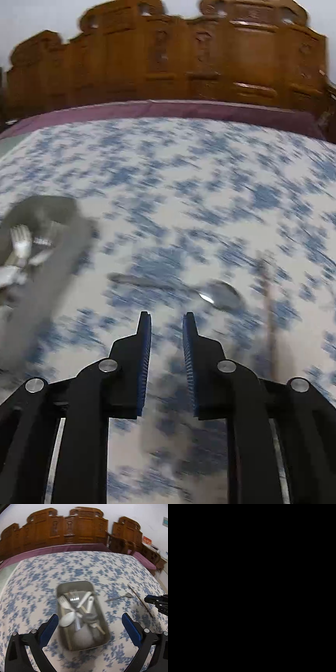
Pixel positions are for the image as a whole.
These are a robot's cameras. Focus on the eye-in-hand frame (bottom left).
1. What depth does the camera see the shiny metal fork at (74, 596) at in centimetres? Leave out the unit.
29
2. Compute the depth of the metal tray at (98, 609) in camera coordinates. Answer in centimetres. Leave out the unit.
24
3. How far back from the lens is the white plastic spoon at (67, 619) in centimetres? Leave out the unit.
22
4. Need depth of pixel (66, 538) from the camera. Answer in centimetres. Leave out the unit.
101
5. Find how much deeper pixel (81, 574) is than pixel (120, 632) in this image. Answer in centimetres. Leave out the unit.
18
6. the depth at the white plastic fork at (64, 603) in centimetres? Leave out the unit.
26
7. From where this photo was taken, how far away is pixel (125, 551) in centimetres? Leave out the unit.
70
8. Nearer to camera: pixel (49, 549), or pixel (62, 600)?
pixel (62, 600)
